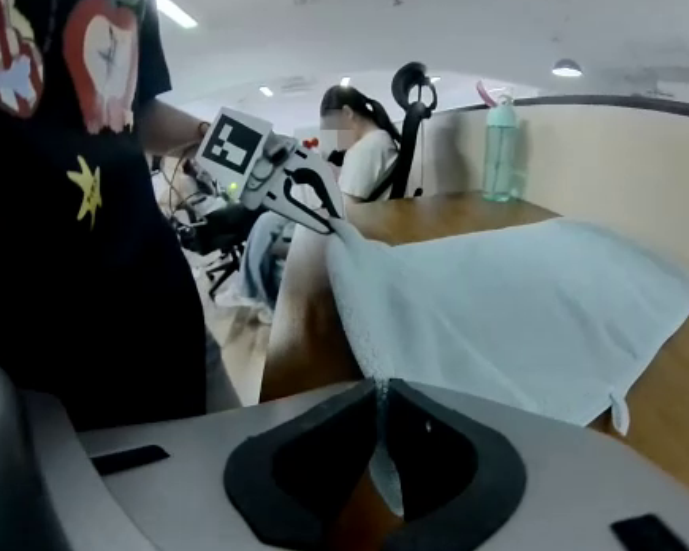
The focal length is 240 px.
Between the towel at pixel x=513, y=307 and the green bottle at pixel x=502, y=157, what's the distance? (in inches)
about 20.3 in
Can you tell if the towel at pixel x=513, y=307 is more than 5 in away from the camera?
yep
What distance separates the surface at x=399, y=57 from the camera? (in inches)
about 117.8 in
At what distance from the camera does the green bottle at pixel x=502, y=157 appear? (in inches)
about 19.4 in
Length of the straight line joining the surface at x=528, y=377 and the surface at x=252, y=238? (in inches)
about 45.4 in
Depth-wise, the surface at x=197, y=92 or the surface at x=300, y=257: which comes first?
the surface at x=300, y=257
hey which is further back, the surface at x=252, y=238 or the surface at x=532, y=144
the surface at x=252, y=238
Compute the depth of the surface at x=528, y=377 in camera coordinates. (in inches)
about 5.3 in
